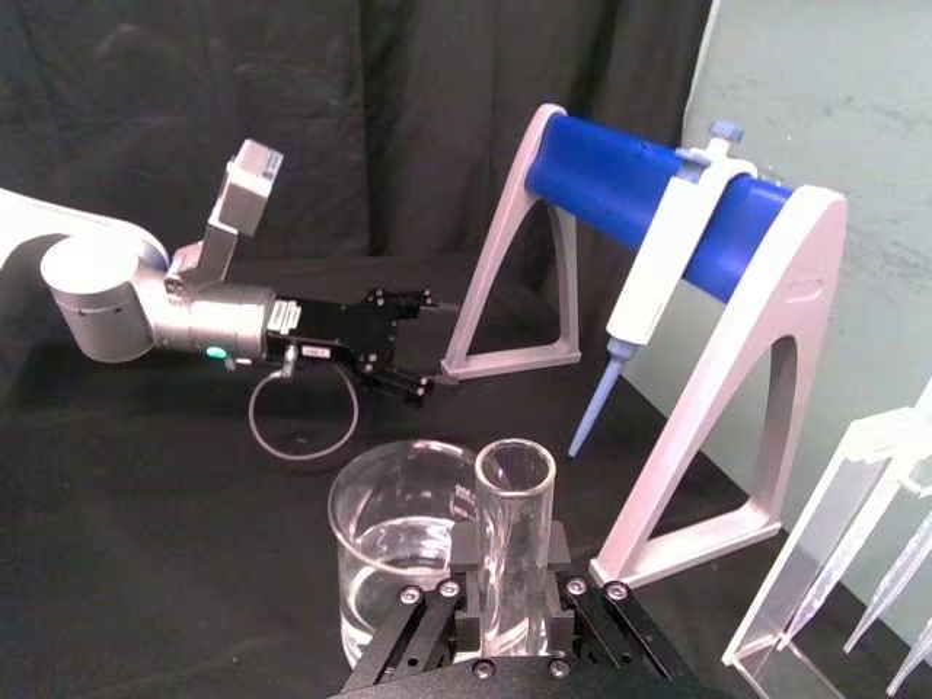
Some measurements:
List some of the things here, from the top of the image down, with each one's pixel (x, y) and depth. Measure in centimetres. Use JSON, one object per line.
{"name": "clear plastic pipette tip", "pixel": [878, 501], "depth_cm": 27.8}
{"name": "clear glass beaker", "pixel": [395, 507], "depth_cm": 34.0}
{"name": "clear plastic pipette tip", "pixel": [912, 555], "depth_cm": 26.6}

